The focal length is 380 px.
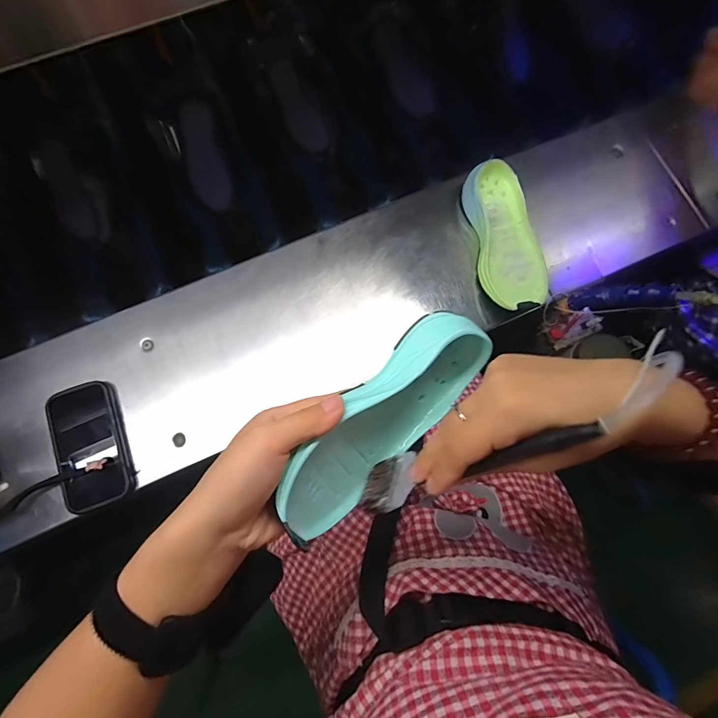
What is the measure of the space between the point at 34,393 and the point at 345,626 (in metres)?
0.493

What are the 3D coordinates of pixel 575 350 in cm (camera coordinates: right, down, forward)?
(32.4, -1.2, 57.4)

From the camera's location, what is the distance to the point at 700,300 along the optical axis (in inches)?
15.74

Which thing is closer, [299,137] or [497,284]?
[497,284]

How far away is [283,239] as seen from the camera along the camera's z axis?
611 mm

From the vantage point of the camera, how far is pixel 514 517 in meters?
0.434

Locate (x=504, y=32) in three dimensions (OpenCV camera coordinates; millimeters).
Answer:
(250, -561, 660)

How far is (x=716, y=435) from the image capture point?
0.661 ft

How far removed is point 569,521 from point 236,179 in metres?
0.682

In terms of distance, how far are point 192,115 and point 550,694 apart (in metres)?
0.787

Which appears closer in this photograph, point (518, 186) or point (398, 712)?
point (398, 712)

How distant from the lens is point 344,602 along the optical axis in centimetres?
38.8

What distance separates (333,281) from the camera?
55.0 centimetres

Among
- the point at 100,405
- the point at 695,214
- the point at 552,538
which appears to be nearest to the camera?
the point at 552,538

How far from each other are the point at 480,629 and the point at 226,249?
584 millimetres

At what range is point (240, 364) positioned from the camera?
52.2cm

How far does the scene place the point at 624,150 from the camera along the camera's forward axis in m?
0.621

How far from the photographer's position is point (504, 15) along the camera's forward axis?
0.658m

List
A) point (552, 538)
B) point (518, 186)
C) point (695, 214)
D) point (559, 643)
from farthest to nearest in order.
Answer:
point (695, 214), point (518, 186), point (552, 538), point (559, 643)

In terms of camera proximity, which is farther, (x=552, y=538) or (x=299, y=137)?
(x=299, y=137)

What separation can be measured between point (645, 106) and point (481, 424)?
2.543ft

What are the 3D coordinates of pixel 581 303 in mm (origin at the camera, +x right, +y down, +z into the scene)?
(300, -75, 519)

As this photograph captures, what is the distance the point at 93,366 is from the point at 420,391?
473 mm
